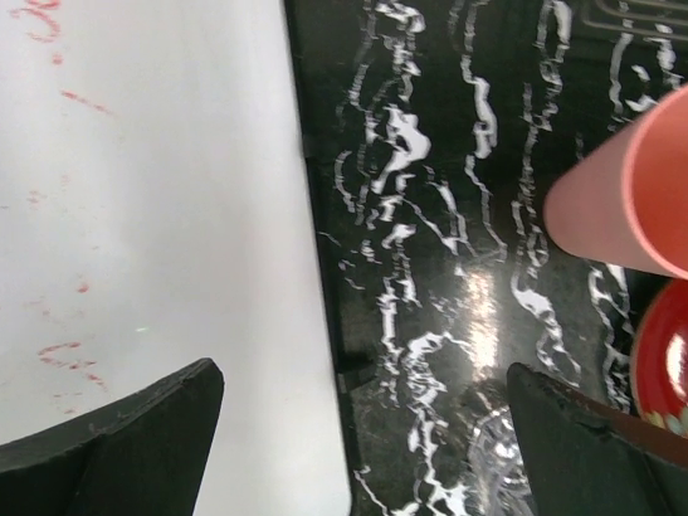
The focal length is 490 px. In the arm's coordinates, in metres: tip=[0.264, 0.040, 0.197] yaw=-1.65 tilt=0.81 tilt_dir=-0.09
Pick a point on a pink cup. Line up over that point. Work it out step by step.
Pink cup: pixel (671, 198)
Spot straight below the gripper: (367, 321)
Offset right in the image ≈ 0.180 m
Offset up in the image ≈ 0.079 m
Image right, in the arm's axes = (cos(yaw), sin(yaw)) = (cos(-1.65), sin(-1.65)) = (-0.079, -0.997)
Image up, in the arm's axes = (-sin(yaw), cos(yaw)) = (0.997, -0.079)
Move = offset right · image right + offset up · image up = 0.180 · (-0.079, -0.997) + 0.079 · (0.997, -0.079) = (0.065, -0.186) m
Goal = tip + move = (0.264, 0.040) + (0.065, -0.186) = (0.329, -0.146) m
Length of the move = √(0.065² + (-0.186)²) = 0.197 m
Lined up already (within 0.02 m)? 0.197 ≥ 0.02, so no
